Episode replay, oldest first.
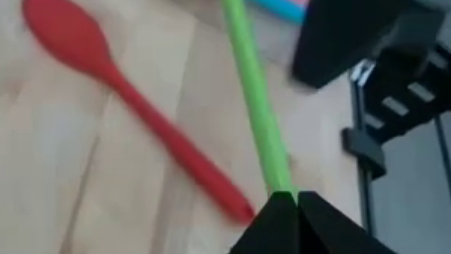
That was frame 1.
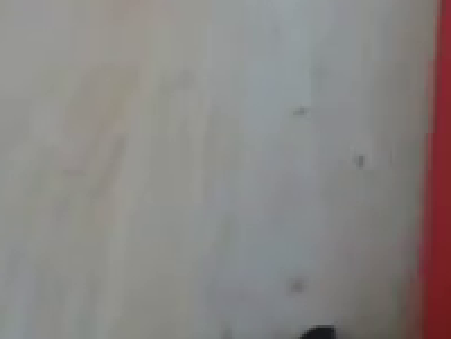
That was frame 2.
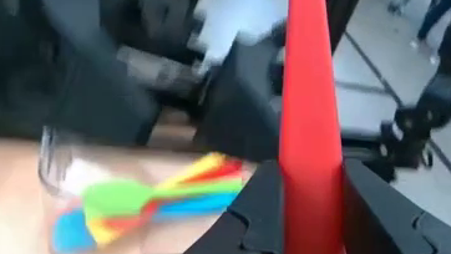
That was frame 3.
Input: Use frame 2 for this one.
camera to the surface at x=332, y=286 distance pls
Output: 74 mm
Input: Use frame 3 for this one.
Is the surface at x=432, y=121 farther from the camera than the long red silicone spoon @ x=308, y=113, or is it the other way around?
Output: the surface at x=432, y=121
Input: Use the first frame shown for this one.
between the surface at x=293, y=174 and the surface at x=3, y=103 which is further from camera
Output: the surface at x=293, y=174
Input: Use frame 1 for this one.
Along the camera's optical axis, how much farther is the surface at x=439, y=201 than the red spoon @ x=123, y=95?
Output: 1883 mm
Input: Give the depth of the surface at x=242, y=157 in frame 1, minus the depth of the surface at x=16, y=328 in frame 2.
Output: 272 mm
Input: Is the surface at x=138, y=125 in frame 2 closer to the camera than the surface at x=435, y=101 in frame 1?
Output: yes
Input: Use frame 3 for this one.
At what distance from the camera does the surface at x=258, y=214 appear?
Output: 75 mm
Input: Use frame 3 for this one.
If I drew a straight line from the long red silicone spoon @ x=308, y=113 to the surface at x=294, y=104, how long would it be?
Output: 4 mm
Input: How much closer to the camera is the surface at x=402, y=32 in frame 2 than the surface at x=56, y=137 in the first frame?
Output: 189 mm
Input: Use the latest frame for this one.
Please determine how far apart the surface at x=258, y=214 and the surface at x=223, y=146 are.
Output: 95 mm
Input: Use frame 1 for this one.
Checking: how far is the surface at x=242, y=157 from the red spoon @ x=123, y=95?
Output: 97 mm
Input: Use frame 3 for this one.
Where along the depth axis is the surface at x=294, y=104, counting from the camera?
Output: 104 mm
